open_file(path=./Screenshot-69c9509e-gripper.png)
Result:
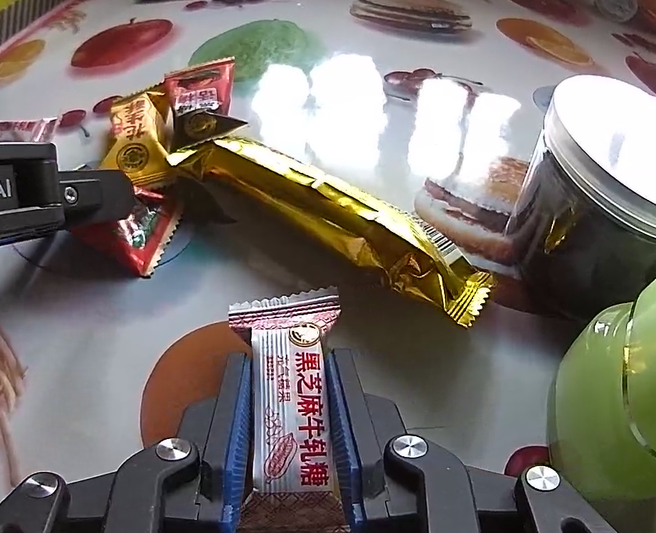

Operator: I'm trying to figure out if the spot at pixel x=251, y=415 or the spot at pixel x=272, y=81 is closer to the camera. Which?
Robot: spot at pixel x=251, y=415
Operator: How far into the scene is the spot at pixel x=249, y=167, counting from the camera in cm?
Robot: 15.8
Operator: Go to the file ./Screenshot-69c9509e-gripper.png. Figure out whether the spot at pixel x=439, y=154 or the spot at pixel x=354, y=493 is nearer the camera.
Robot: spot at pixel x=354, y=493
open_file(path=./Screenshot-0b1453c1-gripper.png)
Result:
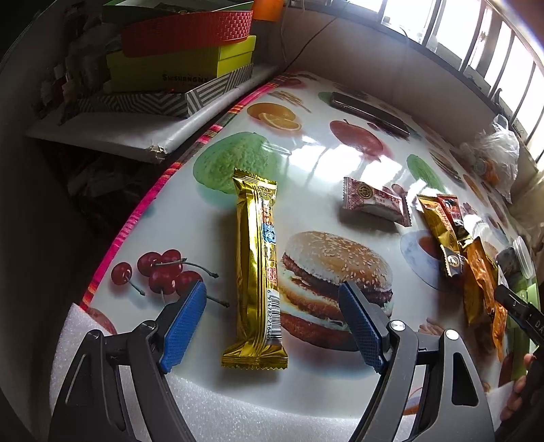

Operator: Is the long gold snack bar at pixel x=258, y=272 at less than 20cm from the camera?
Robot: yep
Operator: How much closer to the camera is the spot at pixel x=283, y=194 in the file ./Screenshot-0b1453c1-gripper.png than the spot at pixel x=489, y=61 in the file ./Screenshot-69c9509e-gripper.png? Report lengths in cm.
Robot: 7.4
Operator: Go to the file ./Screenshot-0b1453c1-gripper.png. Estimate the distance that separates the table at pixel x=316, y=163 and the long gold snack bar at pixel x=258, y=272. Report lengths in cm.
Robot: 13.9
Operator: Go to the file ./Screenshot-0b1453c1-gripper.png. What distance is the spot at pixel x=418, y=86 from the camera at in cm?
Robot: 36.4
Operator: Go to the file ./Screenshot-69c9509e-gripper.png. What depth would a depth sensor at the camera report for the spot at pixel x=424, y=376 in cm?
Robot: 13.0
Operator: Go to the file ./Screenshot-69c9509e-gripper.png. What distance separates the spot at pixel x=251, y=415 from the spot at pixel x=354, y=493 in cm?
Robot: 3.9
